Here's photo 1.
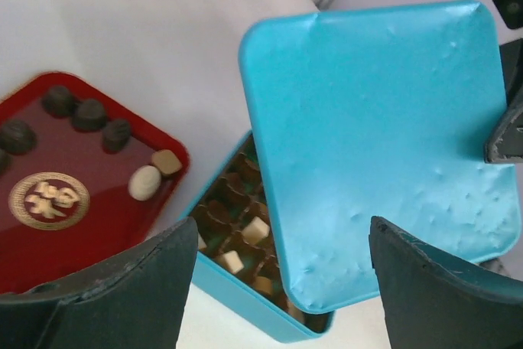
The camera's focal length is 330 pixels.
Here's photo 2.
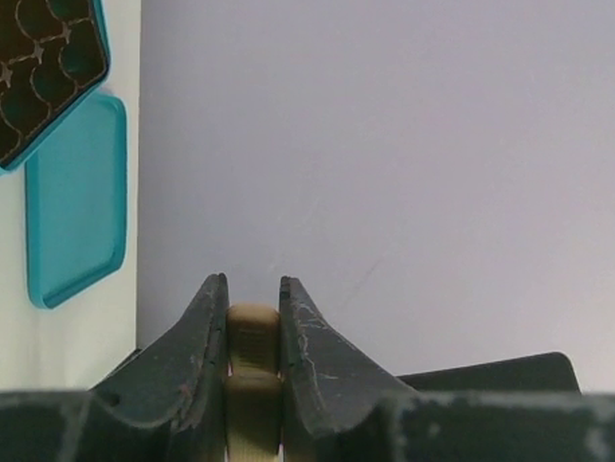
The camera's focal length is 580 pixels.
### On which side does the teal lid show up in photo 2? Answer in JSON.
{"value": "left"}

